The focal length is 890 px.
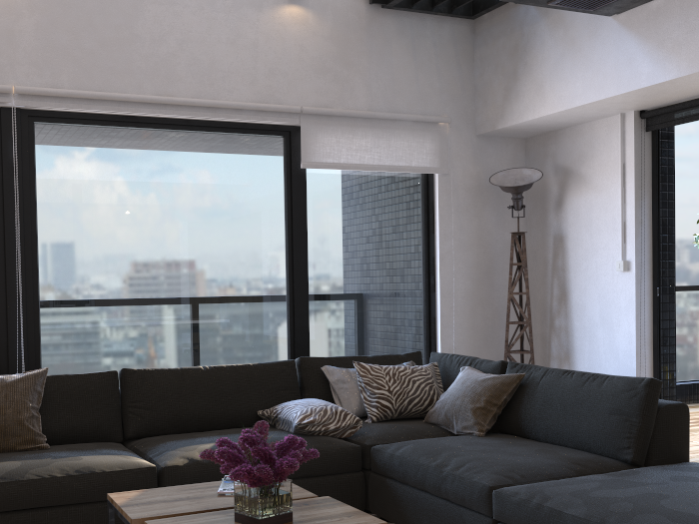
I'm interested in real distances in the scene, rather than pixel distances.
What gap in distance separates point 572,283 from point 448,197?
0.95 metres

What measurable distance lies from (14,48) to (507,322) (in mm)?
3300

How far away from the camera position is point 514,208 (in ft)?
18.7

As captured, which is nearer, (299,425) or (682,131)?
(299,425)

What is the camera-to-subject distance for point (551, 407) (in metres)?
3.96

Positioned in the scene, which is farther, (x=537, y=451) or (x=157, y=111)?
(x=157, y=111)

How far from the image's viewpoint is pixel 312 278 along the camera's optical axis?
213 inches

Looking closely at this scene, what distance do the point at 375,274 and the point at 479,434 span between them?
174 centimetres

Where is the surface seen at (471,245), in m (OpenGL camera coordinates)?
(0.80, 0.11, -5.83)

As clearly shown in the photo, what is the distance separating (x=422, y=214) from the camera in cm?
577

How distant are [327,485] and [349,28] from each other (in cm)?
287

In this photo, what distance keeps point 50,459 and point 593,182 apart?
353 centimetres

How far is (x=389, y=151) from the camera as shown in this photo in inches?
219

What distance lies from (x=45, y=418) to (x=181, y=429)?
0.66 metres

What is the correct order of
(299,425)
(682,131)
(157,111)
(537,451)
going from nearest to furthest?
1. (537,451)
2. (299,425)
3. (157,111)
4. (682,131)

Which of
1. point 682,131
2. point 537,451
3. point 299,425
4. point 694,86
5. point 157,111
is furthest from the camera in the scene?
point 682,131

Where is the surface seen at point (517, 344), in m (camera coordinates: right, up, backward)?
(1.13, -0.56, -5.97)

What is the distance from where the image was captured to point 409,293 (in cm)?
571

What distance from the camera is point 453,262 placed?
577cm

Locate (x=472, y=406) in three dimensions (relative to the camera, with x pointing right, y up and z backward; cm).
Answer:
(59, -69, -419)

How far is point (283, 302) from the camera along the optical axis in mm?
5319

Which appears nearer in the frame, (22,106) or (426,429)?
(426,429)

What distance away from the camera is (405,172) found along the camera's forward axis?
18.4ft
